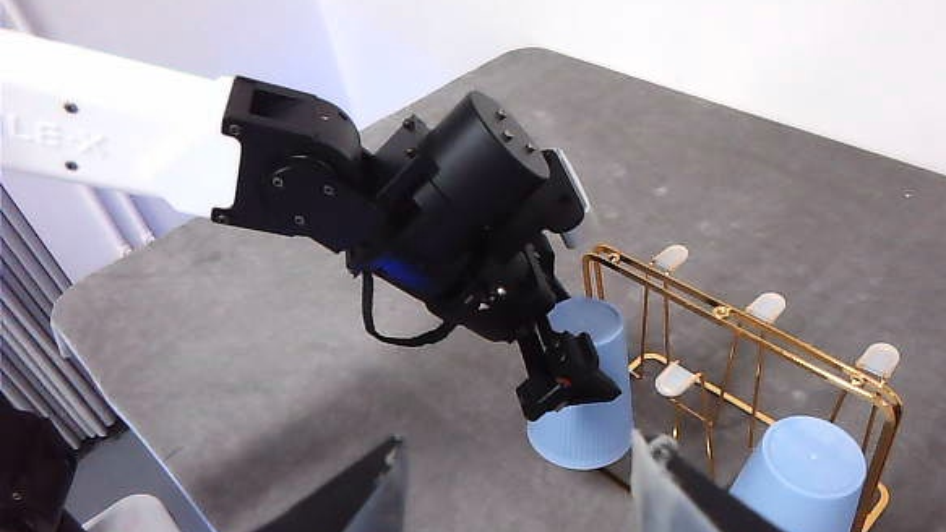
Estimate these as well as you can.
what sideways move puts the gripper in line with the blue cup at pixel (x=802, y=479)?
14.8 cm right
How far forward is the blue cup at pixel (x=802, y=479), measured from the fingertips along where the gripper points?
22.5 cm
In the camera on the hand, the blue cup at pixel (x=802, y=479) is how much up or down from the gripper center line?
15.7 cm down
